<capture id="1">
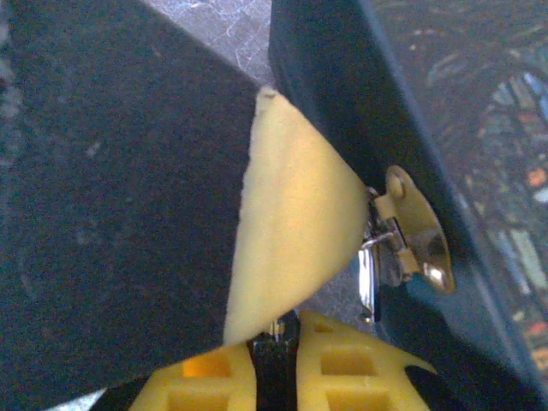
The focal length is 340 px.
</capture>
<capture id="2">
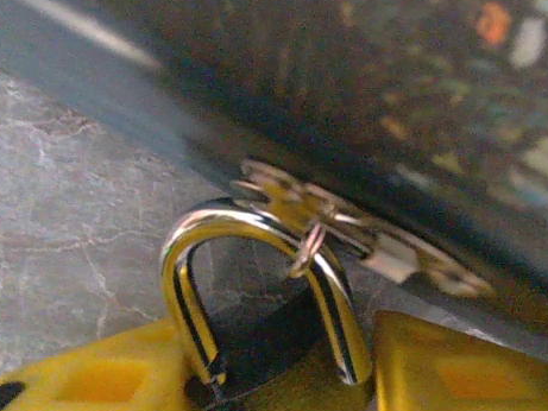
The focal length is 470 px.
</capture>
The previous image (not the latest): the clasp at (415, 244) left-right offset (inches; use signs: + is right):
+1.0
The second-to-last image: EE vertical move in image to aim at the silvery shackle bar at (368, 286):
up
